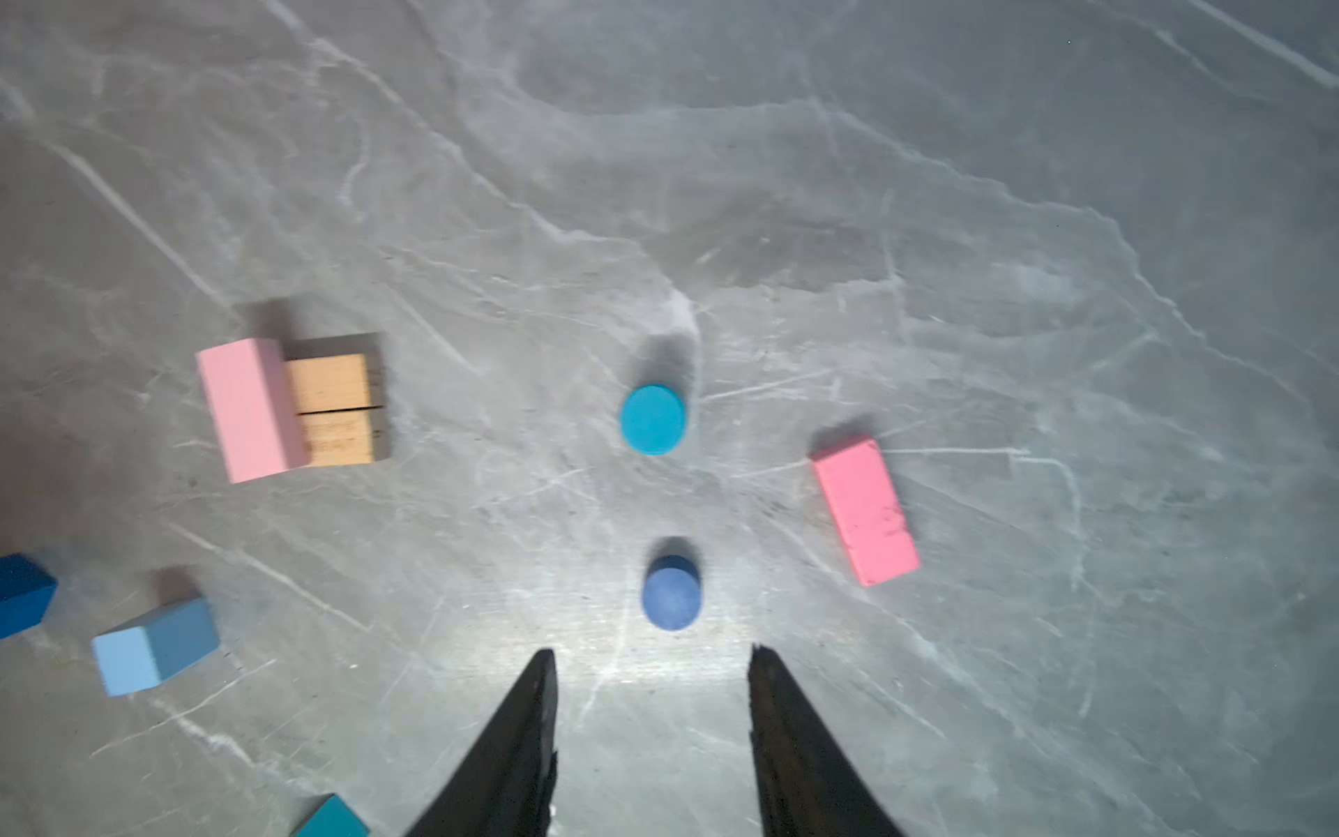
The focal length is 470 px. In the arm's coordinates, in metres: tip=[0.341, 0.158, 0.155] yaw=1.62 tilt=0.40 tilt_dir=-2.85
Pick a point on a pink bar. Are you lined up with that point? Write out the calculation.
Pink bar: pixel (853, 472)
Where the gripper would land: (678, 491)
Offset right in the picture ≈ 0.081 m
Offset up in the picture ≈ 0.013 m
Picture right, in the arm's axes = (cos(yaw), sin(yaw)) = (cos(1.62), sin(1.62)) = (-0.049, 0.999)
Picture up, in the arm's axes = (-sin(yaw), cos(yaw)) = (-0.999, -0.049)
Move = offset right * picture right + offset up * picture up = 0.081 * (-0.049, 0.999) + 0.013 * (-0.999, -0.049) = (-0.017, 0.080) m
Target = tip + move = (0.341, 0.158) + (-0.017, 0.080) = (0.324, 0.238) m
Distance to move = sqrt((-0.017)^2 + 0.080^2) = 0.082 m
Lined up (within 0.02 m)? 0.082 >= 0.02, so no
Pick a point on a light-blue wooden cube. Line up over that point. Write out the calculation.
Light-blue wooden cube: pixel (160, 643)
Where the gripper would land: (678, 491)
Offset right in the picture ≈ -0.261 m
Offset up in the picture ≈ -0.072 m
Picture right, in the arm's axes = (cos(yaw), sin(yaw)) = (cos(1.62), sin(1.62)) = (-0.049, 0.999)
Picture up, in the arm's axes = (-sin(yaw), cos(yaw)) = (-0.999, -0.049)
Move = offset right * picture right + offset up * picture up = -0.261 * (-0.049, 0.999) + (-0.072) * (-0.999, -0.049) = (0.085, -0.257) m
Target = tip + move = (0.341, 0.158) + (0.085, -0.257) = (0.426, -0.099) m
Distance to move = sqrt(0.085^2 + (-0.257)^2) = 0.271 m
Lined up before moving (within 0.02 m)? 0.271 >= 0.02, so no
